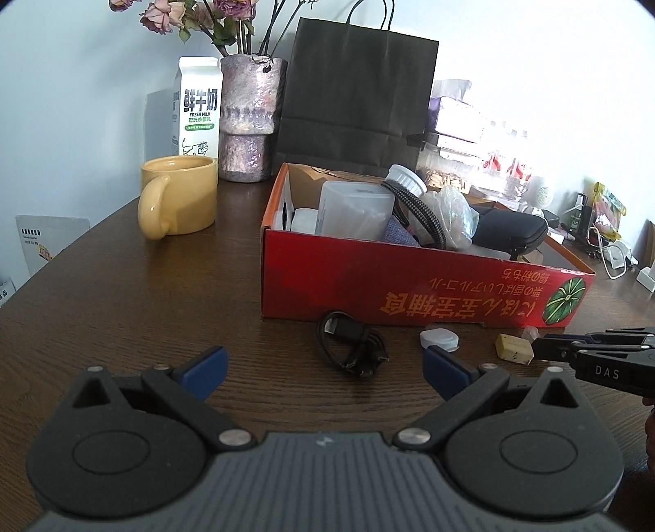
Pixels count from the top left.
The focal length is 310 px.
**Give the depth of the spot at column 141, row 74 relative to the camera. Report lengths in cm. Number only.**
50.1

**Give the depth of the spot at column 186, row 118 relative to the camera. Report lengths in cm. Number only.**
41.2

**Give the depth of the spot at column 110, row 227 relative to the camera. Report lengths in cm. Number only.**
31.9

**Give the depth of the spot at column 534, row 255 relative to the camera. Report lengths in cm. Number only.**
32.7

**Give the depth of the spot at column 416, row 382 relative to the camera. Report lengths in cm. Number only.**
18.6

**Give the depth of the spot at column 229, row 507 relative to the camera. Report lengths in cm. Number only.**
3.8

